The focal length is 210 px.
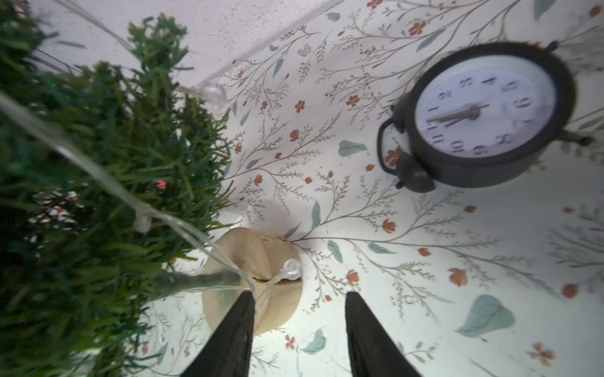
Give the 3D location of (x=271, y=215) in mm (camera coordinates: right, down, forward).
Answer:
(-34, 35, 260)

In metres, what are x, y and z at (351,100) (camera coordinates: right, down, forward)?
(0.059, -0.090, 0.240)

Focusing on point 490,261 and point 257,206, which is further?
point 257,206

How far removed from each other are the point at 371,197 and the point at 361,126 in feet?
0.24

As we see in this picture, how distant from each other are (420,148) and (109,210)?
179mm

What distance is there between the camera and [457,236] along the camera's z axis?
0.516ft

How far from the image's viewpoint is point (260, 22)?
38.0cm

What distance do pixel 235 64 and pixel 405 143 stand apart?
0.38 metres

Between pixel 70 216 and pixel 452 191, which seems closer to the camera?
pixel 70 216

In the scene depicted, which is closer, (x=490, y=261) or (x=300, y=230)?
(x=490, y=261)

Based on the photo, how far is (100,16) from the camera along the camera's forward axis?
15.00 inches

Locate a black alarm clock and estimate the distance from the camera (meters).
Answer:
(483, 114), 0.144 meters

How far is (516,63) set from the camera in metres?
0.14

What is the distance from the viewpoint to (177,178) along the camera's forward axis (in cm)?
9.9

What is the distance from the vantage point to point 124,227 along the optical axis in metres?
0.08

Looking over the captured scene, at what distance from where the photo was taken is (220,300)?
201mm

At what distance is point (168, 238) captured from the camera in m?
0.10

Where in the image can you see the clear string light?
(98, 177)

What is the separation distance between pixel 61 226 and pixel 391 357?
0.11 metres
